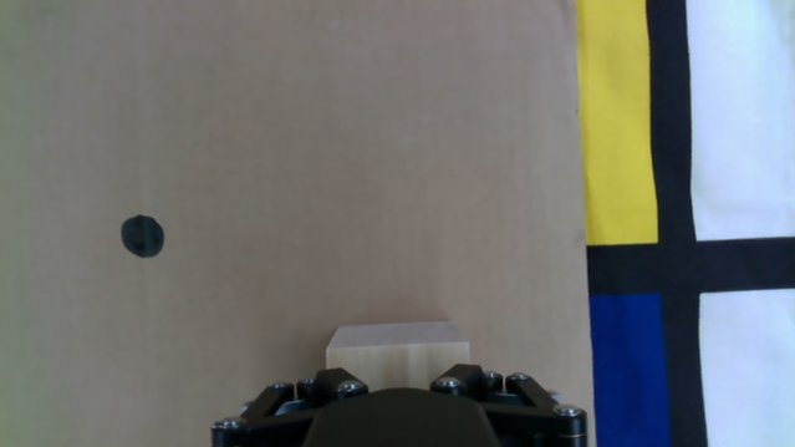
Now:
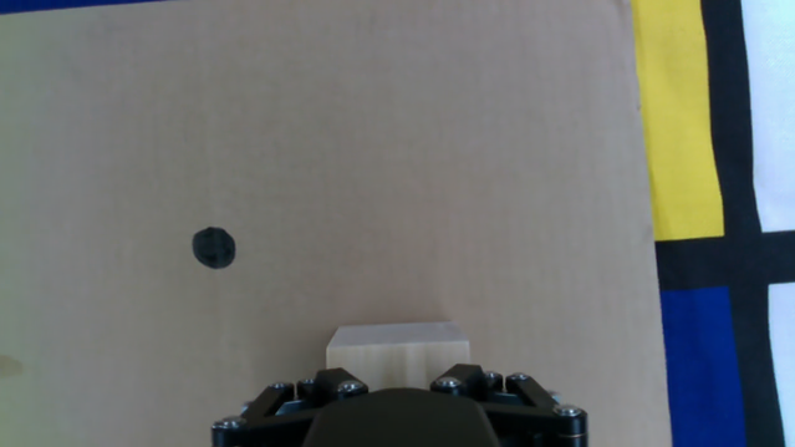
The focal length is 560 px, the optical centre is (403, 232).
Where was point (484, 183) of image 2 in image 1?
[418, 181]
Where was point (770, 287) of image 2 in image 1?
[702, 296]
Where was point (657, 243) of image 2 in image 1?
[589, 248]
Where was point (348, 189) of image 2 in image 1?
[281, 182]
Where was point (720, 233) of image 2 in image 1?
[654, 240]
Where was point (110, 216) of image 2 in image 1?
[40, 200]
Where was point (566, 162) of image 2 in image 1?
[502, 163]
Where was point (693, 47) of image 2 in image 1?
[636, 52]
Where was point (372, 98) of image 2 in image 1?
[309, 91]
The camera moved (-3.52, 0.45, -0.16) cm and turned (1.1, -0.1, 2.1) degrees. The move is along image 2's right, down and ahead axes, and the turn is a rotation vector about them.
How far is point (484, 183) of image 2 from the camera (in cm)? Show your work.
In image 1: (418, 181)
Lens distortion: small
Corrected for the turn = (418, 181) rotated by (-1.1, 0.1, -2.1) degrees = (417, 191)
Shift in x = 417 - 484 = -67 px
Pixels from centre = 417 - 403 = 14 px
Depth = (focal length · move right - pixels from centre · move ahead) / shift = (560 · (-3.52) - 14 · (-0.16)) / (-67) = (-1971.2 - (-2.24)) / (-67) = -1968.96 / (-67) = 29.4 cm
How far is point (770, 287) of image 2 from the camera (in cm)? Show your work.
In image 1: (702, 296)
Lens distortion: small
Corrected for the turn = (702, 296) rotated by (-1.1, 0.1, -2.1) degrees = (706, 296)
Shift in x = 706 - 770 = -64 px
Pixels from centre = 706 - 403 = 303 px
Depth = (focal length · move right - pixels from centre · move ahead) / shift = (560 · (-3.52) - 303 · (-0.16)) / (-64) = (-1971.2 - (-48.48)) / (-64) = -1922.72 / (-64) = 30.0 cm
